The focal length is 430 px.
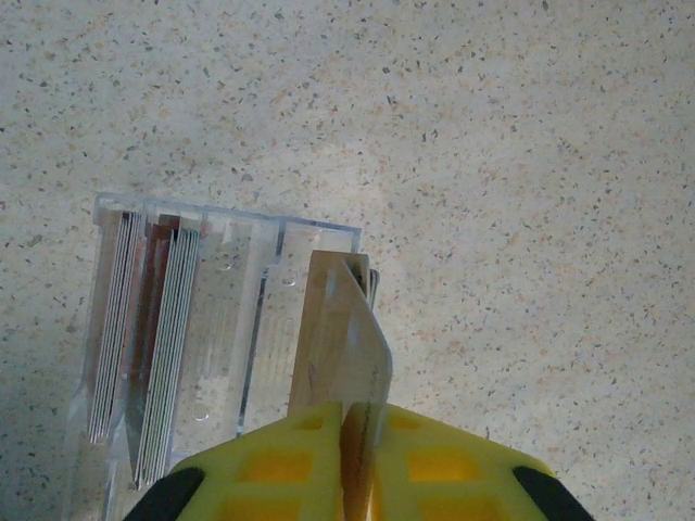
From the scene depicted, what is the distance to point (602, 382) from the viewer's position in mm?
256

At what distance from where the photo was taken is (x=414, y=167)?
226 millimetres

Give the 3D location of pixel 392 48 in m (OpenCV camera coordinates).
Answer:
(0.023, -0.112, 0.219)

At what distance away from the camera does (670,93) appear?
250 millimetres

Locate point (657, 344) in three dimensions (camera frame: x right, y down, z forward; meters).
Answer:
(0.192, 0.050, 0.261)

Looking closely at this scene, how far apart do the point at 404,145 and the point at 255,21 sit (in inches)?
3.76

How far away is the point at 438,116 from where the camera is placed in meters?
0.226

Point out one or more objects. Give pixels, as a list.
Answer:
- tan credit card [342, 337]

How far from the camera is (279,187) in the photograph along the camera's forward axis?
21.4 cm

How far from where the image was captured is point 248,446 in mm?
71

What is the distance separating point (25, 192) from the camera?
0.637ft

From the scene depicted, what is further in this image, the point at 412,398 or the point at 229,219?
the point at 412,398

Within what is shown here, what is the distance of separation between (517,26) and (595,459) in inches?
10.20

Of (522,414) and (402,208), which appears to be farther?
(522,414)

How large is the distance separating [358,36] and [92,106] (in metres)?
0.133

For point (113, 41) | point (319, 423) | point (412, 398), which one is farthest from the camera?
point (412, 398)

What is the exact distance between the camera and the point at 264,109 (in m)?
0.210

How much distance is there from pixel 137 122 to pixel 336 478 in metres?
0.197
